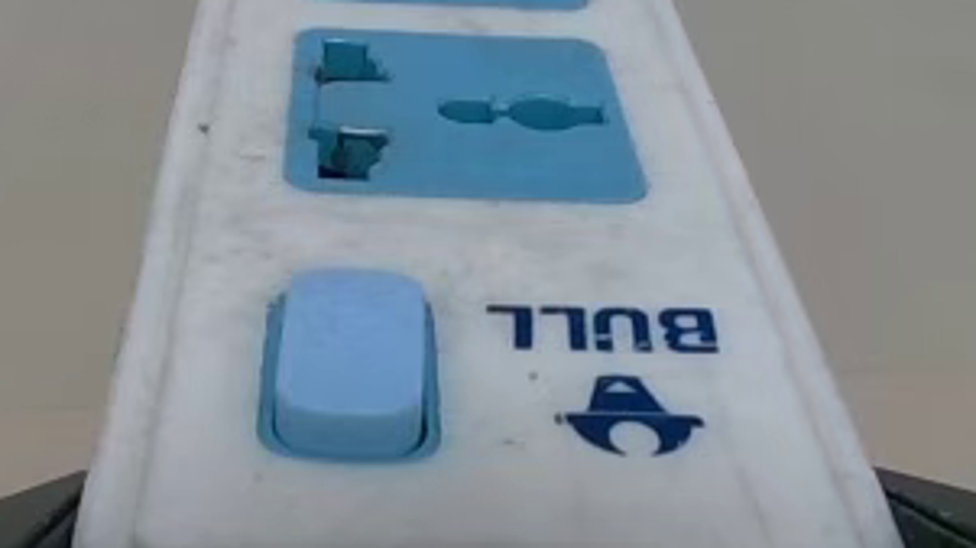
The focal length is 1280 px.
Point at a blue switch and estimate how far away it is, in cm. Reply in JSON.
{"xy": [351, 358], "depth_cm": 8.9}
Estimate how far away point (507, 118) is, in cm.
12.2
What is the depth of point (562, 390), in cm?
9.2
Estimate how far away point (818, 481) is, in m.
0.086
